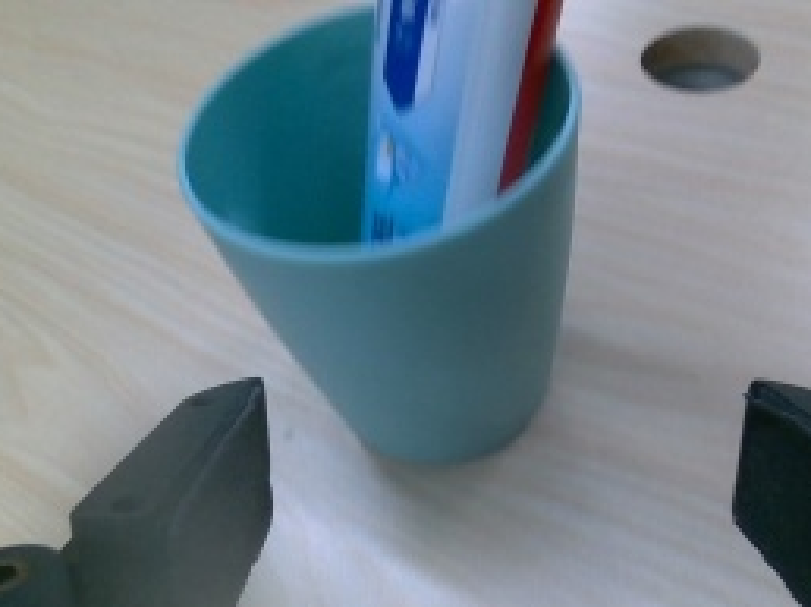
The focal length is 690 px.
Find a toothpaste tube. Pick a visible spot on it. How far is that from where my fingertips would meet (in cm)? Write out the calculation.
Where the fingertips would meet: pixel (496, 416), depth ≈ 11.2 cm
Toothpaste tube: pixel (463, 51), depth ≈ 13.5 cm
Ahead = object depth - fingertip depth = 13.5 - 11.2 = 2.3 cm
Right of the fingertips ≈ -0.5 cm
Down from the fingertips ≈ -7.1 cm
Straight-line distance = √(ahead² + right² + down²) = √(2.3² + (-0.5)² + (-7.1)²) = 7.5 cm
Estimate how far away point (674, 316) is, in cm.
22.7
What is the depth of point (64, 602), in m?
0.06
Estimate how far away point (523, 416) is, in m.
0.20
